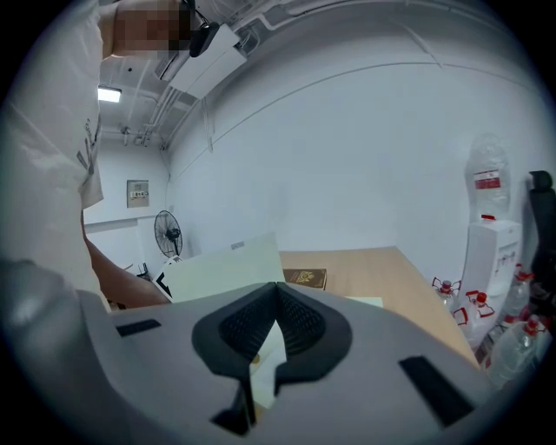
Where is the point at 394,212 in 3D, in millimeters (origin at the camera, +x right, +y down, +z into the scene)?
(736, -46, 676)

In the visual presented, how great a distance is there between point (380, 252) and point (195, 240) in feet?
7.77

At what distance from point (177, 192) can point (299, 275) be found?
271.8 centimetres

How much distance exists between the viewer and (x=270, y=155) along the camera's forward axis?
1.08m

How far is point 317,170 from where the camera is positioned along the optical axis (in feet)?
2.97

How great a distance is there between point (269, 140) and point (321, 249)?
1020 mm

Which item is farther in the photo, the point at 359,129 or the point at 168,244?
the point at 168,244

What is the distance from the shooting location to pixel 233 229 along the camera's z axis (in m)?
1.41

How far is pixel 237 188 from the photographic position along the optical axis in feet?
4.33

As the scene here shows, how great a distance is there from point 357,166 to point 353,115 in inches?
15.54

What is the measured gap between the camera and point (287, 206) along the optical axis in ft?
3.46

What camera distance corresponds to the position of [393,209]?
0.68m

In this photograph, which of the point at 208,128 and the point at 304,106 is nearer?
the point at 304,106

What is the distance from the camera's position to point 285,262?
83.5 centimetres

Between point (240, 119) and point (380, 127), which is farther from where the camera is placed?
point (240, 119)

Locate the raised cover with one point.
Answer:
[221,265]

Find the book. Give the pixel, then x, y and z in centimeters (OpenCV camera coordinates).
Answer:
(303, 276), at (10.2, 23.7, 51.5)

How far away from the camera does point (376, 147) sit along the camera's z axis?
682 mm

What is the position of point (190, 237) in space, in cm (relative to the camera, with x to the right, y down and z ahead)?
(-152.8, 31.2, 201.5)
